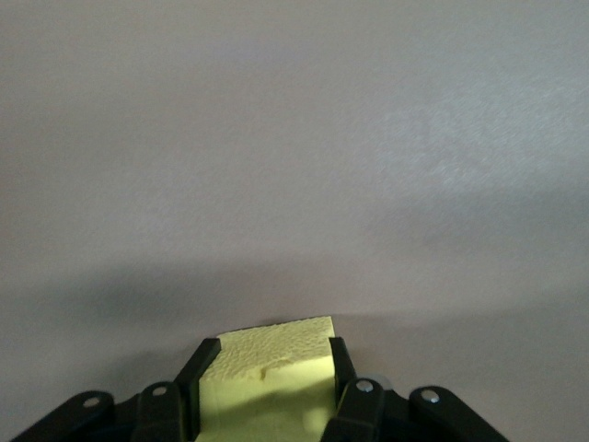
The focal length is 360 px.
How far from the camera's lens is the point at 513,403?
0.18m

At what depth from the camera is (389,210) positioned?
0.591 ft

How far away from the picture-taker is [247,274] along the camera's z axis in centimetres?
18.7

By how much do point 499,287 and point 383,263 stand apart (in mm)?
58

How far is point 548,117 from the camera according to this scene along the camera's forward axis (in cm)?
17.3

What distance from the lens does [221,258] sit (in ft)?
0.62

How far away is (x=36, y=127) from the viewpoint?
195 mm

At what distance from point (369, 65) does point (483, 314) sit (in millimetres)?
137

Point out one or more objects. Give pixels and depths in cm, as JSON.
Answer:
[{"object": "matte yellow cube", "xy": [277, 367], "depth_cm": 12.3}]

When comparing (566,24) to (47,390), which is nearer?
(566,24)

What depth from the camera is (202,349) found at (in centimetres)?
14.5

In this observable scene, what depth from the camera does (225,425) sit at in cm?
12.3

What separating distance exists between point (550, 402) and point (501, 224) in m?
0.09

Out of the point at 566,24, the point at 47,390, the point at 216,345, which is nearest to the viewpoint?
the point at 216,345

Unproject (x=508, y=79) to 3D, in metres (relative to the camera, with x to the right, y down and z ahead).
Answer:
(0.105, -0.070, 0.174)

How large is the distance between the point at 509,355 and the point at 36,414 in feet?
0.84

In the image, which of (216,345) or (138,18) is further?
(138,18)

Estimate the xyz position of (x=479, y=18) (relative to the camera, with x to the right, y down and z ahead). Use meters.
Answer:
(0.091, -0.101, 0.175)
